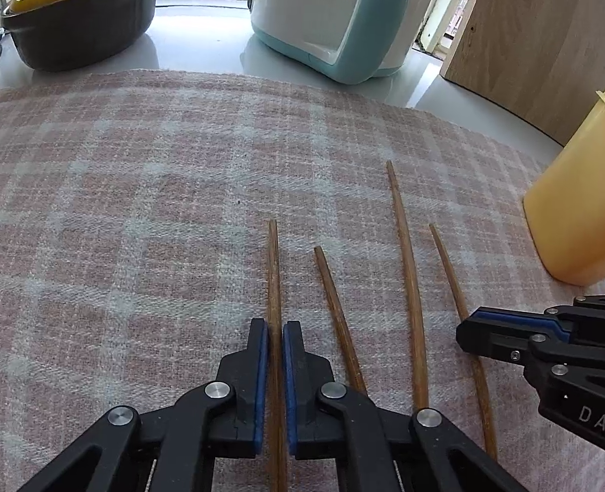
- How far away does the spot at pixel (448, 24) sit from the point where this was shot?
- It's 32 cm away.
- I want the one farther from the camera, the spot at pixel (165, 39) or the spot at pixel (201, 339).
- It would be the spot at pixel (165, 39).
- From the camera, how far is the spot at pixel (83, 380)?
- Estimated at 10 cm.
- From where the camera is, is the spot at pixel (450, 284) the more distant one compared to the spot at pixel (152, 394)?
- Yes
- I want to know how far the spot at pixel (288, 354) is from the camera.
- 10 cm, roughly.
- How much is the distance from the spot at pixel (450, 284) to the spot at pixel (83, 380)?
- Straight line: 19 cm.
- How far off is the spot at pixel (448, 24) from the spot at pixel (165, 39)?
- Best guess: 37 cm.
